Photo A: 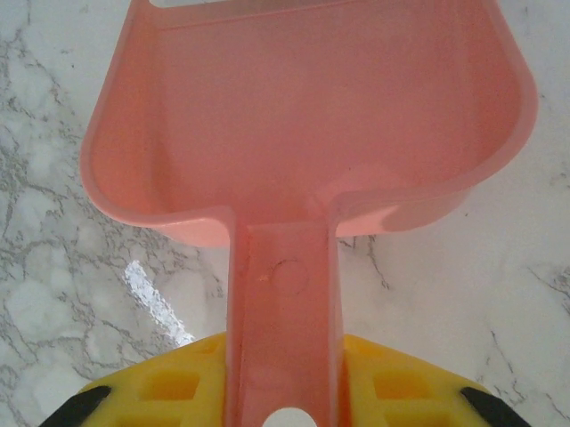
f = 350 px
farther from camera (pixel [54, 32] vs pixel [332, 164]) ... pixel [54, 32]
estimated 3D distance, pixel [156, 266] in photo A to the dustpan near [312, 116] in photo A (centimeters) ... 9.3
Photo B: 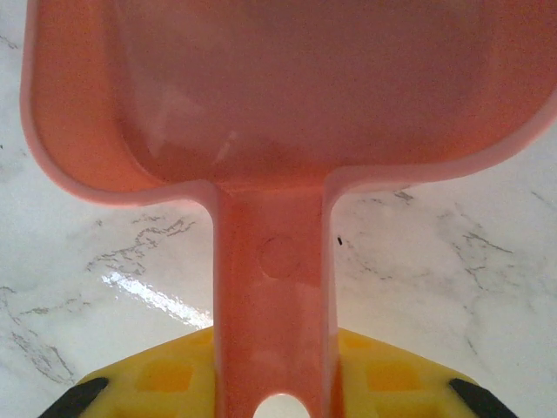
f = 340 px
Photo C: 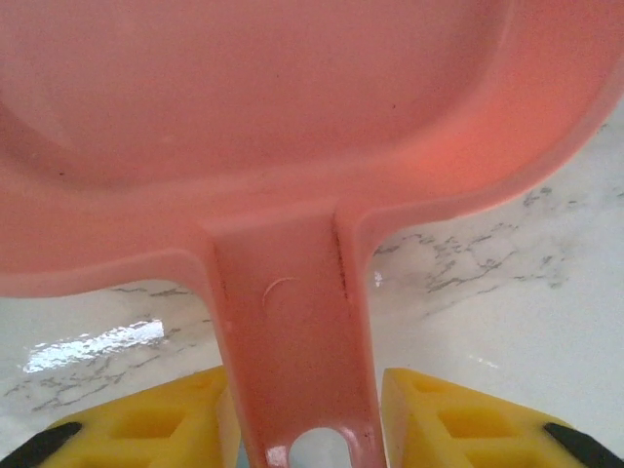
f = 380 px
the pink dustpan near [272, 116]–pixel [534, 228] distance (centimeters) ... 8.0
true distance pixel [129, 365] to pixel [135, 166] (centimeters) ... 5.4
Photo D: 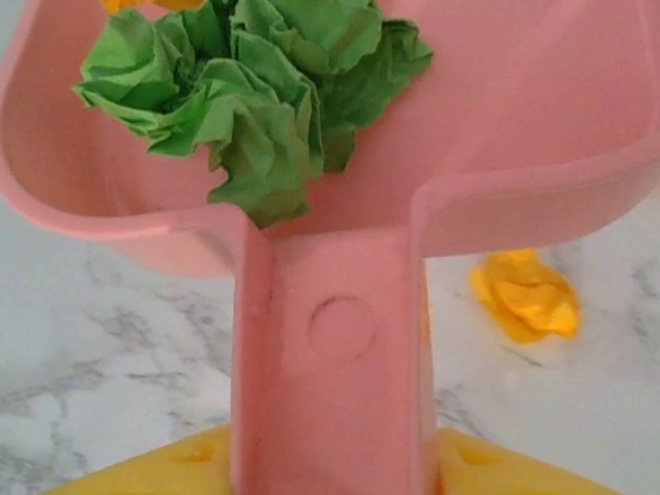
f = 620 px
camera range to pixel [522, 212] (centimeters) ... 8.6
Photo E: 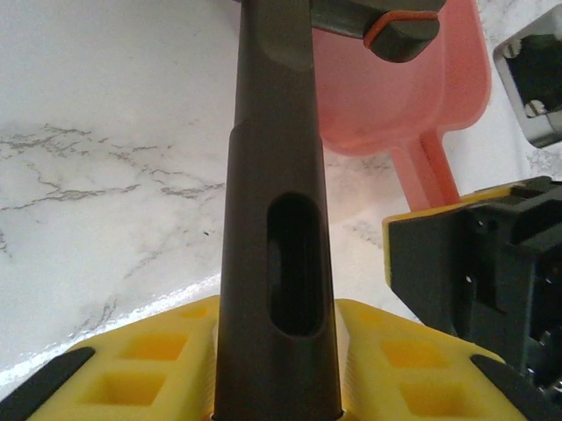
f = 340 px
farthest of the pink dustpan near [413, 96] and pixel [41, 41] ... pink dustpan near [413, 96]
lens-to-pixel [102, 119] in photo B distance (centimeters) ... 11.2
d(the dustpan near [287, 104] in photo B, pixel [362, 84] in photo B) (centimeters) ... 2.4
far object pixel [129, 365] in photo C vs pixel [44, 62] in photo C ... pixel [129, 365] in photo C
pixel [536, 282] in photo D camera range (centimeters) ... 25.3
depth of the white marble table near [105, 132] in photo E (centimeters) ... 13.6
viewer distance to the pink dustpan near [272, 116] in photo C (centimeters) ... 8.7
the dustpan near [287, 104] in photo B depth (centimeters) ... 10.7
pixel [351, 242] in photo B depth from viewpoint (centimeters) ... 10.8
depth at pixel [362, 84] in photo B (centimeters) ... 10.4
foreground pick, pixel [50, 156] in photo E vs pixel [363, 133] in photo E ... pixel [50, 156] in photo E
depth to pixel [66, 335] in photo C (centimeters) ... 9.7
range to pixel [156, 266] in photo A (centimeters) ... 15.3
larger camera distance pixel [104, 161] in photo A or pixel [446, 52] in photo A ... pixel [446, 52] in photo A
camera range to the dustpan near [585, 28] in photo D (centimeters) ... 12.6
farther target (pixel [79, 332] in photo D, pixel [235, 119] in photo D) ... pixel [79, 332] in photo D
